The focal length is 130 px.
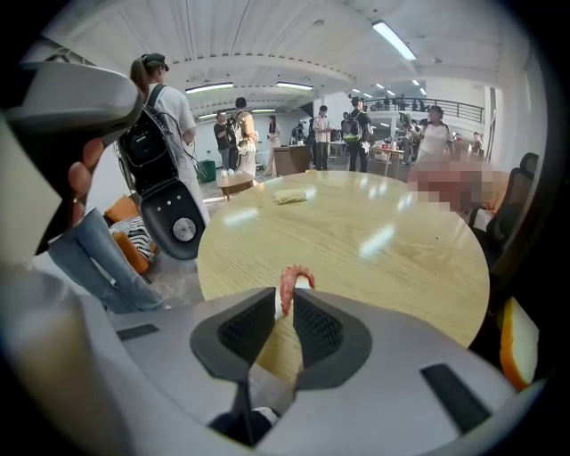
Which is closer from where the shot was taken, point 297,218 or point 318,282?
point 318,282

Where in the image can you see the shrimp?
(288, 283)

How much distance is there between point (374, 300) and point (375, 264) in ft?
0.162

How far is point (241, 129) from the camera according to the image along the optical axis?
1.833 metres

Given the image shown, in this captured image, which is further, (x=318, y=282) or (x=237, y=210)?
(x=237, y=210)

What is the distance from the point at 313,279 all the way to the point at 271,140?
3.633 meters

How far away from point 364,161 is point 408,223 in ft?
8.568

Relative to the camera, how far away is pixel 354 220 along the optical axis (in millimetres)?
222

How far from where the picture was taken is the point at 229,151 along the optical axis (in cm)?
206.1

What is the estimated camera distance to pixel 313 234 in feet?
0.672

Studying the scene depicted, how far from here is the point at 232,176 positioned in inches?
75.30

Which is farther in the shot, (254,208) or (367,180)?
(367,180)

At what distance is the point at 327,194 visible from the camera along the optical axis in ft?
1.051

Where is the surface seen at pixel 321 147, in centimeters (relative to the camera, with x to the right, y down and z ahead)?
(92.6, -182.1, 291.7)

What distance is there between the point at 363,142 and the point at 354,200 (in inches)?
99.75

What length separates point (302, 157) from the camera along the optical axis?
2492 mm

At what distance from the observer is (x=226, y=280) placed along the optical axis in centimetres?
15.2

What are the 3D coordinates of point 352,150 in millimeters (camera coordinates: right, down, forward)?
(1300, -1366, 2202)
